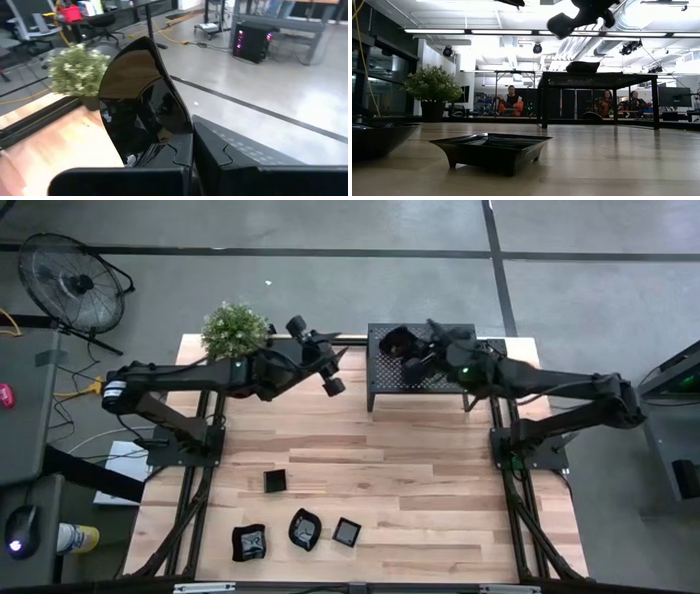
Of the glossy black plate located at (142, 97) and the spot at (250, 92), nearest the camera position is the glossy black plate located at (142, 97).
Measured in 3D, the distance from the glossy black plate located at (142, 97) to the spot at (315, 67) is 9.8 ft.
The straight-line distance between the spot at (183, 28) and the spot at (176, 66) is 5.8 ft.
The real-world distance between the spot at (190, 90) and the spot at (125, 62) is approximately 6.7 ft.
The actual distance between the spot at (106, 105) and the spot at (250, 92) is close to 6.9 ft.
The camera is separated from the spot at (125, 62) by 0.4 ft.
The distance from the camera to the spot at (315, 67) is 7.8 ft.
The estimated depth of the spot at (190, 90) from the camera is 7.1 ft.
